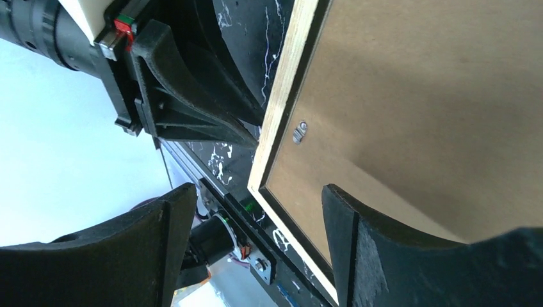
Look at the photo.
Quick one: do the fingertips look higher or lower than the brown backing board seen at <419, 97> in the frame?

Lower.

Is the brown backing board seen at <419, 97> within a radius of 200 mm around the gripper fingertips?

Yep.

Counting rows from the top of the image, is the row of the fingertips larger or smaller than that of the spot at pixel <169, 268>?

Smaller.

